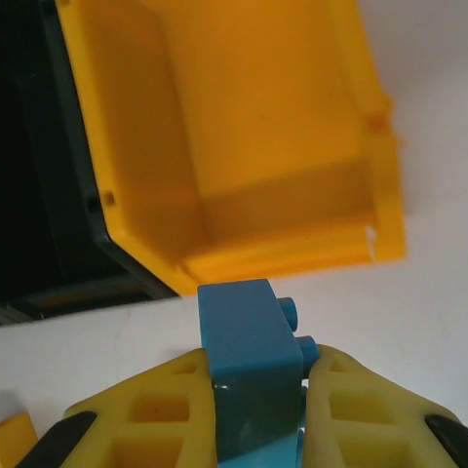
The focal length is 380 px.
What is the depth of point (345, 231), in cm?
17.1
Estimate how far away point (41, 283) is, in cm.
25.7
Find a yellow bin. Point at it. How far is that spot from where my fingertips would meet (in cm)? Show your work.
Where the fingertips would meet: at (260, 371), depth ≈ 9.4 cm
Yellow bin: at (242, 140), depth ≈ 22.4 cm
Forward = object depth − fingertip depth = 22.4 − 9.4 = 13.0 cm
Right of the fingertips ≈ -0.9 cm
Down from the fingertips ≈ -8.8 cm
Total distance = √(forward² + right² + down²) = √(13.0² + (-0.9)² + (-8.8)²) = 15.7 cm
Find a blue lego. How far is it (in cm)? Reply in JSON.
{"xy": [259, 363], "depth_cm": 7.6}
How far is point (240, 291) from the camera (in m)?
0.101
